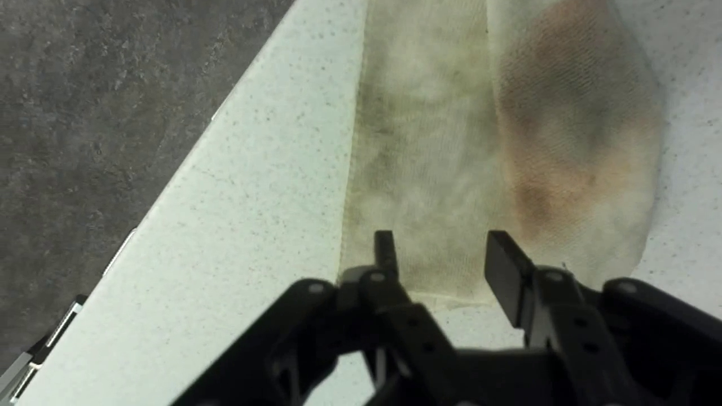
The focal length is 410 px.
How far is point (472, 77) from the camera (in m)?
0.22
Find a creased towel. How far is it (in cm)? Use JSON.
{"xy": [510, 114], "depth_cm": 22.1}
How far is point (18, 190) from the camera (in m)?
1.38
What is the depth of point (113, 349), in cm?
36.5
